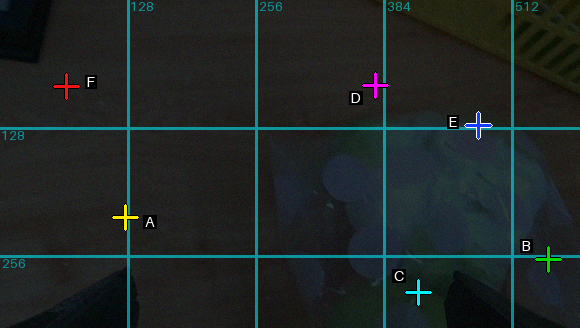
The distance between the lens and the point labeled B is 28.8cm.
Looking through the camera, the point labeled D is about 45.0cm away.
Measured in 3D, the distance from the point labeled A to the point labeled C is 20.8cm.
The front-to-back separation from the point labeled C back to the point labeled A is 11.0cm.
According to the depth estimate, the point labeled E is 30.5cm from the camera.
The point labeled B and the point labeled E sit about 8.4cm from each other.
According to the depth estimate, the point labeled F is 39.2cm from the camera.
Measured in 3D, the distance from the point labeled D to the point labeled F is 23.9cm.
